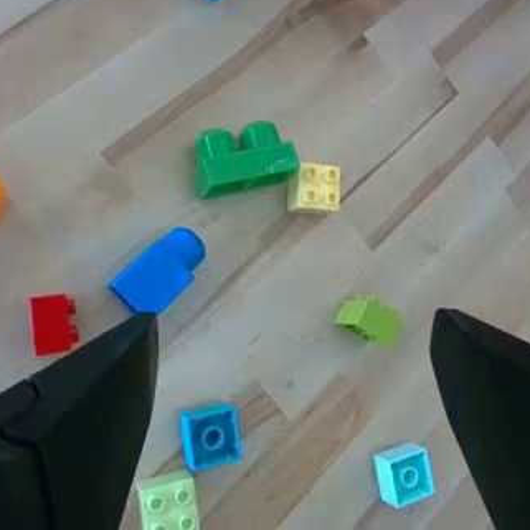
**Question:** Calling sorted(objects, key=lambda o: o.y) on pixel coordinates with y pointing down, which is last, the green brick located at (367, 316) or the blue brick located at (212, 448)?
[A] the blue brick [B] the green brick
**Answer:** [A]

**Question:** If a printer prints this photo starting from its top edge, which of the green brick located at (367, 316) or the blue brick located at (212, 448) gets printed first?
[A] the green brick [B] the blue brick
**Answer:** [A]

